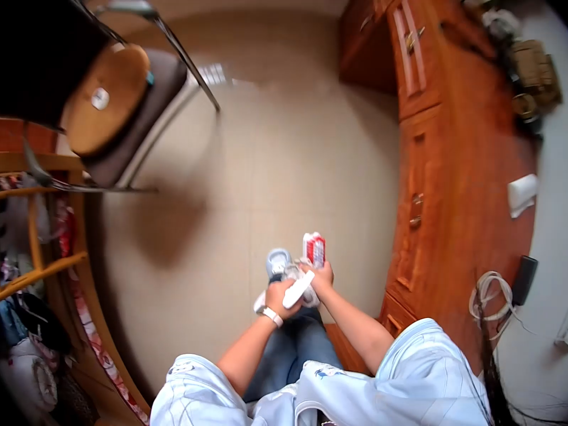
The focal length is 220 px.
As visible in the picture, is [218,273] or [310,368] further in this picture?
[218,273]

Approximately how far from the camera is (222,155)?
3.329ft

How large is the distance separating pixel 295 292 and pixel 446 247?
0.31 m

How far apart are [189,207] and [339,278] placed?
825mm

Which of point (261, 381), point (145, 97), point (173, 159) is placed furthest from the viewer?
point (173, 159)

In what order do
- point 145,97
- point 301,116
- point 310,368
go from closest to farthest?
point 310,368
point 145,97
point 301,116

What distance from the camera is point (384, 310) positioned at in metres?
0.46

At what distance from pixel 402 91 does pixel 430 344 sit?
1.695 ft

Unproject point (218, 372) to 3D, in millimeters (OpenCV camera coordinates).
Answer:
(-104, 235, 250)

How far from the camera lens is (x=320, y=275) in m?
0.54

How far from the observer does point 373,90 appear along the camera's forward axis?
2.906 ft

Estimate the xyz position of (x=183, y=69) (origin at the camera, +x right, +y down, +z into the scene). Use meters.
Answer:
(-0.322, -0.453, 0.520)

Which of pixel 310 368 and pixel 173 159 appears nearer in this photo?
pixel 310 368

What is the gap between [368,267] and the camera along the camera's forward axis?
97.7 cm

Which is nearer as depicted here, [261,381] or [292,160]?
[261,381]

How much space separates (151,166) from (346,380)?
3.269 feet

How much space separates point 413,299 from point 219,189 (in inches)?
36.56

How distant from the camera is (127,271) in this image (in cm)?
106.1

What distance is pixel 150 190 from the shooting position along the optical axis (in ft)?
3.14

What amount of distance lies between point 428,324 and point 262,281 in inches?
35.02

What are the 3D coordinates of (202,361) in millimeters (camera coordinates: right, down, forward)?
(-126, 213, 248)

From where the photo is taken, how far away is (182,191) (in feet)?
3.32

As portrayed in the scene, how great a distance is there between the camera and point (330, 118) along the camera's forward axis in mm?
960
